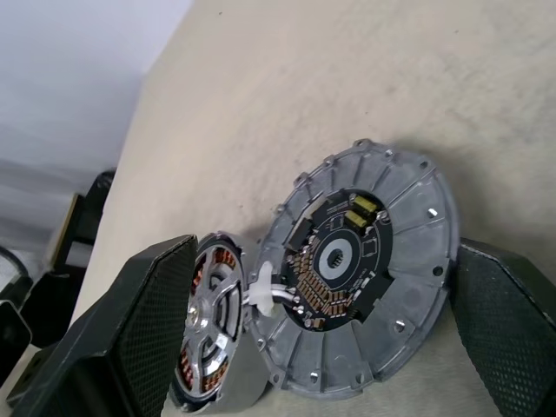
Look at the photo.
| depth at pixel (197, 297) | 0.177 m |
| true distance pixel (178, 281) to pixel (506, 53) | 0.134 m |
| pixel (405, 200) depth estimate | 0.104 m |
